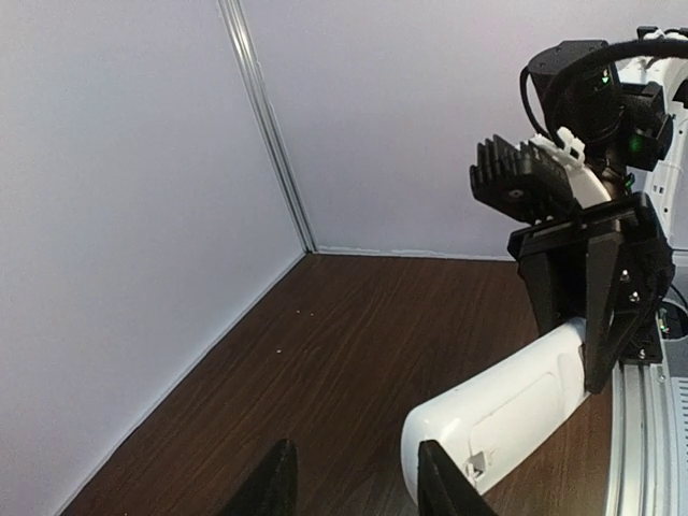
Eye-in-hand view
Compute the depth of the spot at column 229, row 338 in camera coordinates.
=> about 70.7 cm
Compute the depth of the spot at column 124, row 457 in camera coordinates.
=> about 47.9 cm
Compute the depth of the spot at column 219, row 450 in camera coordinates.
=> about 46.6 cm
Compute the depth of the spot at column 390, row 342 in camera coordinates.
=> about 58.1 cm
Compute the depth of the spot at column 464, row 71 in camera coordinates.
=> about 56.8 cm
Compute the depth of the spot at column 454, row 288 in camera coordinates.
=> about 65.6 cm
